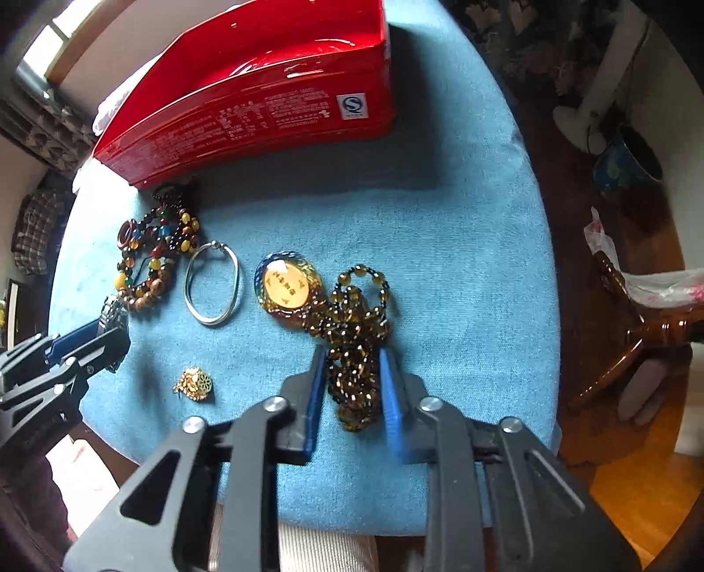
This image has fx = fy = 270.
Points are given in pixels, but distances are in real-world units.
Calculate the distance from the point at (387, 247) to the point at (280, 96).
Roughly 10.6 cm in a straight line.
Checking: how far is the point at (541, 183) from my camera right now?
The depth is 66.1 cm.
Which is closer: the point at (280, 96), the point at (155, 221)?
Going with the point at (280, 96).
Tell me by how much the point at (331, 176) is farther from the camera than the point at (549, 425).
Around 5.1 cm, I think.
